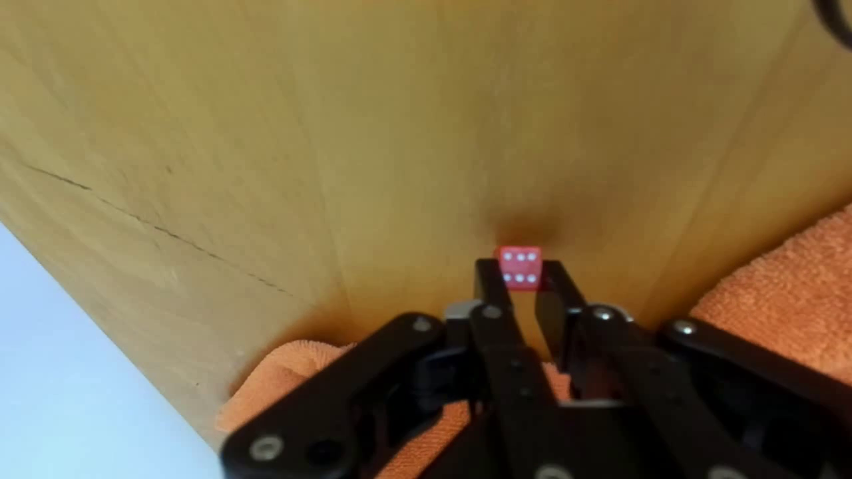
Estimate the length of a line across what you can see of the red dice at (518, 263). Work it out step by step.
True span ≈ 1.6 cm
Endpoints: (518, 290), (519, 246)
Apparent span = √((519 - 518)² + (290 - 246)²) = 44 px
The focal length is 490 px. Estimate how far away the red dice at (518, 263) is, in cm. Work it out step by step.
Depth = focal length · true span / apparent span = 490 · 1.6 / 44 = 17.8 cm
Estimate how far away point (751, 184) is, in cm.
14.9
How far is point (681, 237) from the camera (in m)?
0.168
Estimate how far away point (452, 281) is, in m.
0.201
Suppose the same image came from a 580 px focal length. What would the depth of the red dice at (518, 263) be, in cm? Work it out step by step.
Depth = focal length · true span / apparent span = 580 · 1.6 / 44 = 21.1 cm
